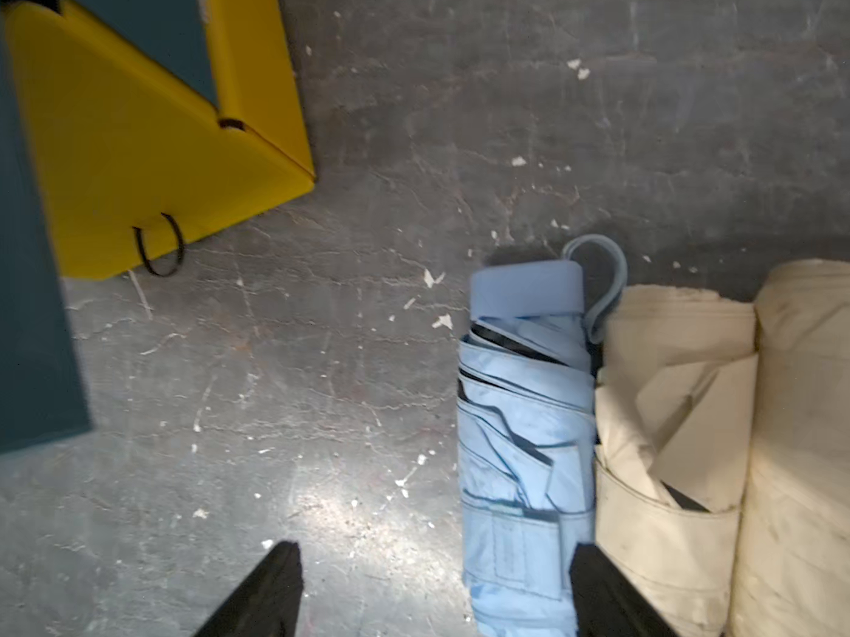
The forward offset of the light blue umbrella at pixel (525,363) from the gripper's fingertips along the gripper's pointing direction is 9.5 cm.
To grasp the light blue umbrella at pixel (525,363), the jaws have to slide right.
